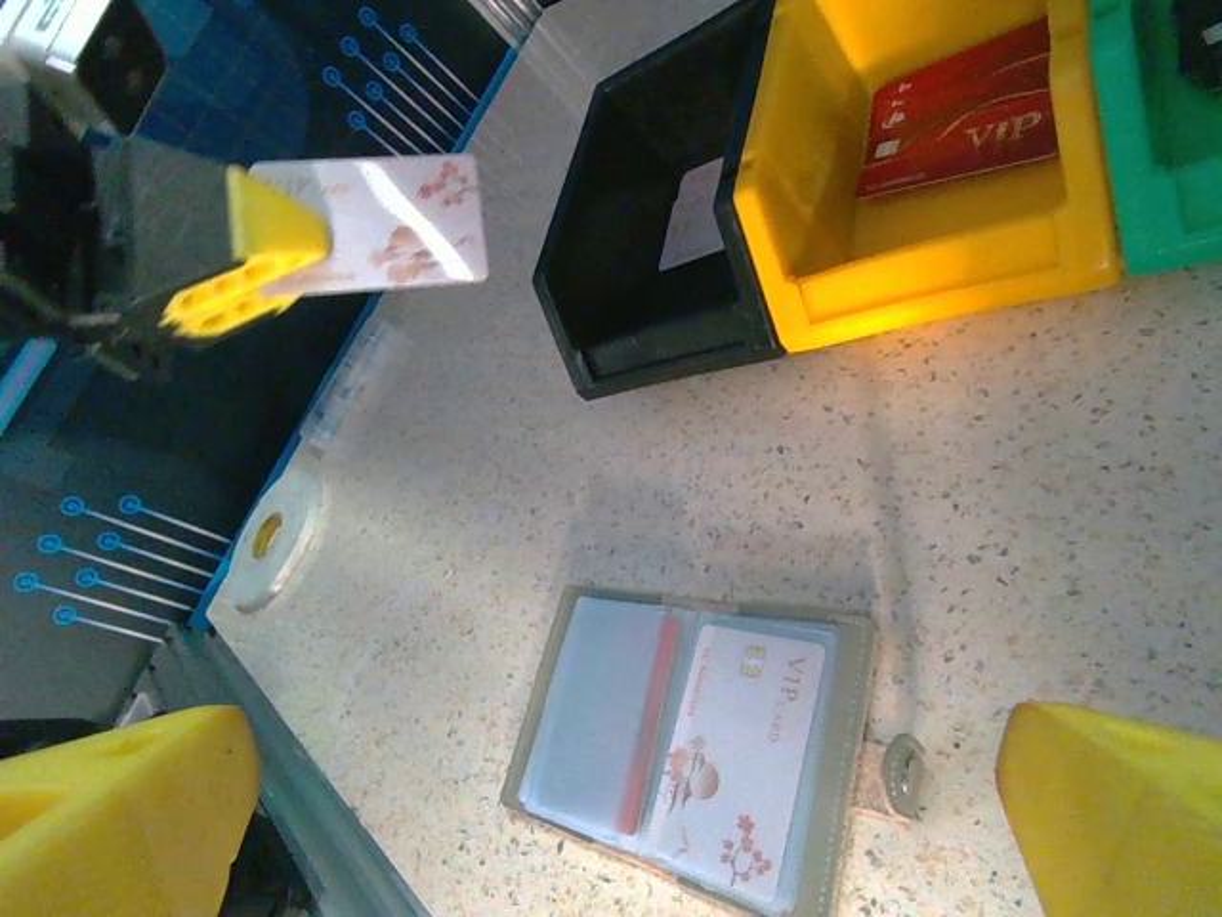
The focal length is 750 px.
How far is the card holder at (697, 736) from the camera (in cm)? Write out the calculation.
Physical size ≈ 9.8 cm
Opposite edges: (663, 867), (713, 602)
Size in pixels = √((713 − 663)² + (867 − 602)²) = 270 px
Depth = focal length × physical size ÷ size in pixels = 750 × 9.8 ÷ 270 = 27.2 cm
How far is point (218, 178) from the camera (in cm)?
25.3
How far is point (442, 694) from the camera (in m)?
0.405
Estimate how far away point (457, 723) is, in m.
0.387
